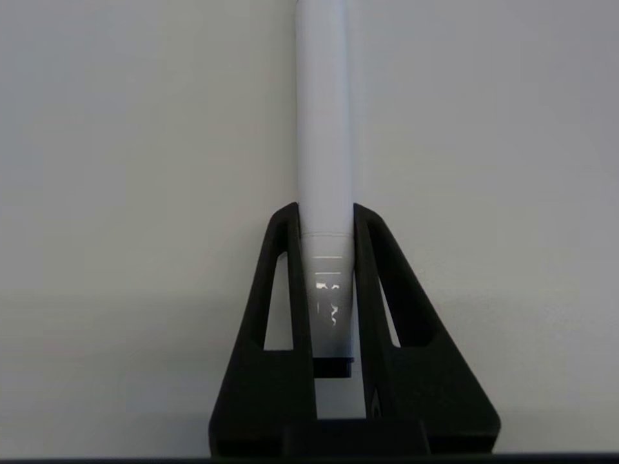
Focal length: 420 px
In this picture, how far from the camera is pixel (434, 196)? Roughly is fine.
Answer: Somewhere near 140 mm.
How far off is pixel (122, 222) from whoever took this picture? Roughly is fine.
Answer: 138 mm, roughly.
Do you think pixel (127, 348) or pixel (398, 122) is closer to the camera?
Answer: Pixel (127, 348) is nearer the lens.
For this image, is the camera closer to pixel (317, 234) or not, when compared with pixel (404, 249)?
Answer: yes
Estimate how far pixel (127, 348) lies from pixel (122, 222) in the physical scene. Roughly is fine.
Answer: Just about 42 mm.
How far is pixel (13, 129) from me, looking through this camera? Roughly is fine.
Answer: About 148 mm from the camera.
